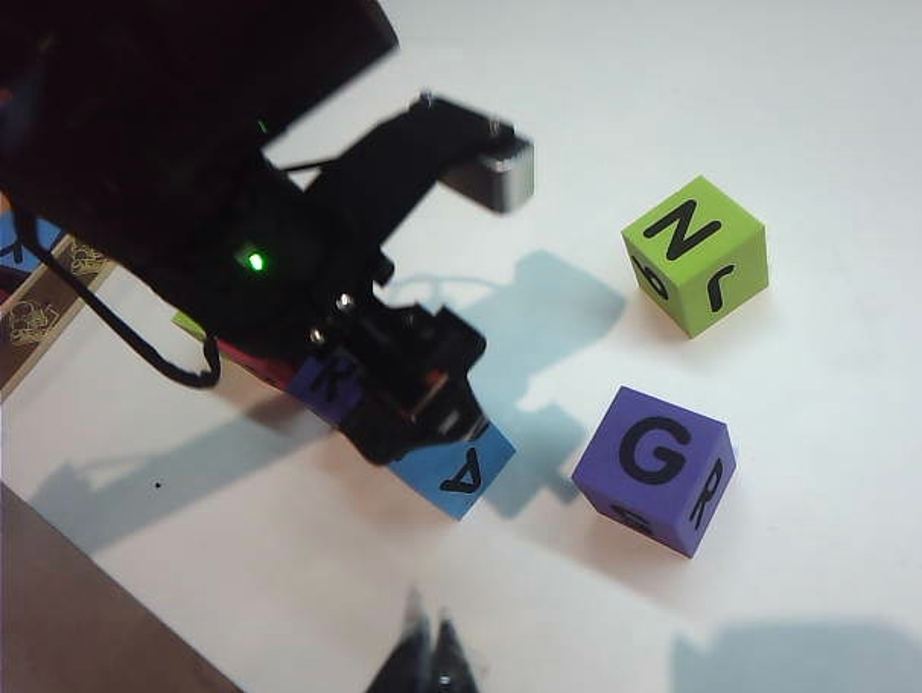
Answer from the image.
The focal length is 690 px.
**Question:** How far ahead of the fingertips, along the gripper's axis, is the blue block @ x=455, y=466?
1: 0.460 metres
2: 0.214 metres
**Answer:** 2: 0.214 metres

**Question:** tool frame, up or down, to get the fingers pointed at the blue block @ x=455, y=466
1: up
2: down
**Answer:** 2: down

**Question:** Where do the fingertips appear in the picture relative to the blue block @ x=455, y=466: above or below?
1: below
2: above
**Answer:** 1: below

